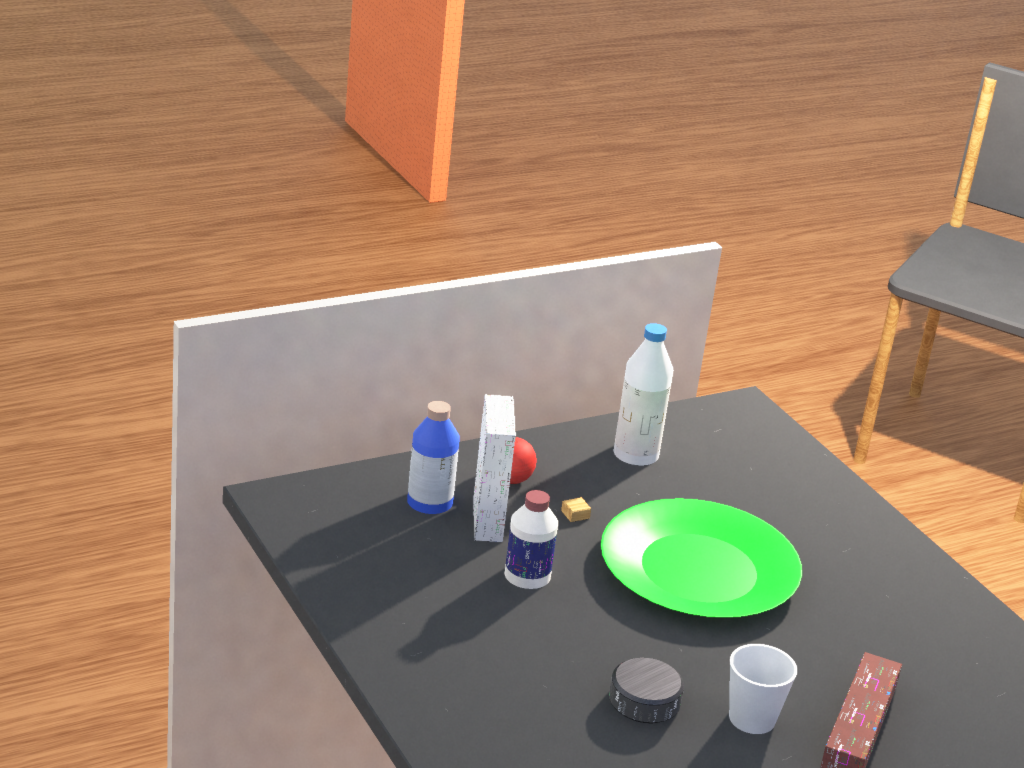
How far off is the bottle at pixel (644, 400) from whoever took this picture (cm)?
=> about 264cm
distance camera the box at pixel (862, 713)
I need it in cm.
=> about 221cm
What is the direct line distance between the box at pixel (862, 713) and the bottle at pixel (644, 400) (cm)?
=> about 61cm
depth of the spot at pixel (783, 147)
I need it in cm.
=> about 594cm
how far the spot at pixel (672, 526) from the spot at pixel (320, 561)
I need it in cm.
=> about 48cm
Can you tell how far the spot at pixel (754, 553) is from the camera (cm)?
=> about 252cm
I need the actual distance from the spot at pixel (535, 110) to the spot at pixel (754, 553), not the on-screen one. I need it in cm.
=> about 365cm
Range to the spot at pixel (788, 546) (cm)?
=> about 252cm
